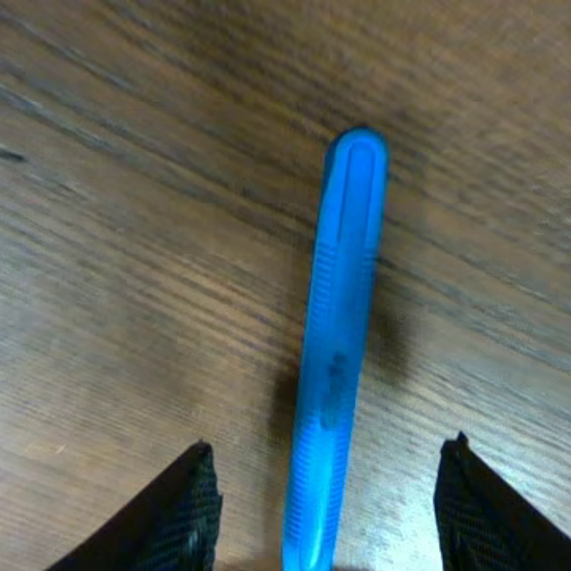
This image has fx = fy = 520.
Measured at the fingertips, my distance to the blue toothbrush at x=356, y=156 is 6 cm.
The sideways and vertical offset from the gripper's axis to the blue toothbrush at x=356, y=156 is 1 cm to the right and 5 cm up.
